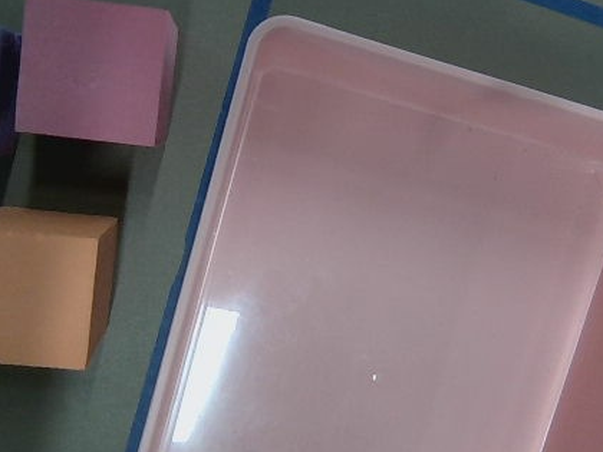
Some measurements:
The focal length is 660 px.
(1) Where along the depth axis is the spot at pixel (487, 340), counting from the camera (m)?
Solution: 0.39 m
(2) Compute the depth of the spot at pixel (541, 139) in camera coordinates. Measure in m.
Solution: 0.37 m
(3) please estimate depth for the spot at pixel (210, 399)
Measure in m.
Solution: 0.38 m
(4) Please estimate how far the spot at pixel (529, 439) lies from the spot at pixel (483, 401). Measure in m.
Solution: 0.04 m
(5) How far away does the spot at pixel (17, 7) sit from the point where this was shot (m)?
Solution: 0.33 m
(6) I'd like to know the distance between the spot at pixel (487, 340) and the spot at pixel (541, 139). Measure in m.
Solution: 0.12 m
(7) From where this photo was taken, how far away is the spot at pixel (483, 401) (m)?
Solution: 0.40 m
